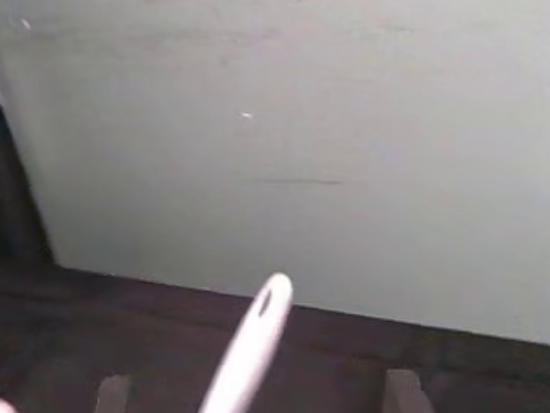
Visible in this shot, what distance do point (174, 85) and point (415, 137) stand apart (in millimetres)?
309

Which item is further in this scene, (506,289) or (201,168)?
(201,168)

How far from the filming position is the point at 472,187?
71.7 centimetres

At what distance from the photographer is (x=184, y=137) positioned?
83.4 centimetres

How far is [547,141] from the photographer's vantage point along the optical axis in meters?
0.662

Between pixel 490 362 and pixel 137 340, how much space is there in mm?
242

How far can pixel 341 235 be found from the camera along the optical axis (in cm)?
81.4

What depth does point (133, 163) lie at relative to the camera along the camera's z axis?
0.892 metres

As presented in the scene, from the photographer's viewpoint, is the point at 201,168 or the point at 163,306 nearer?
the point at 163,306

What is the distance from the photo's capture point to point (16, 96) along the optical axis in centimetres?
92.3

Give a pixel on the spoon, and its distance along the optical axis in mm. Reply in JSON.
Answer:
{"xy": [233, 393], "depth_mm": 201}

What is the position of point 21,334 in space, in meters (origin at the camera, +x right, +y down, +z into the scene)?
(-0.204, 0.103, 0.496)

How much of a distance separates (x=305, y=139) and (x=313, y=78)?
0.257ft

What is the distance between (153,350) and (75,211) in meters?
0.588

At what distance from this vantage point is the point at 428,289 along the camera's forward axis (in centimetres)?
80.5

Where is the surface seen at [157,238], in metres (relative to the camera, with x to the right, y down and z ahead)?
(-0.179, 0.048, 0.945)

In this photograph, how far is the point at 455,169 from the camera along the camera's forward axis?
0.715m
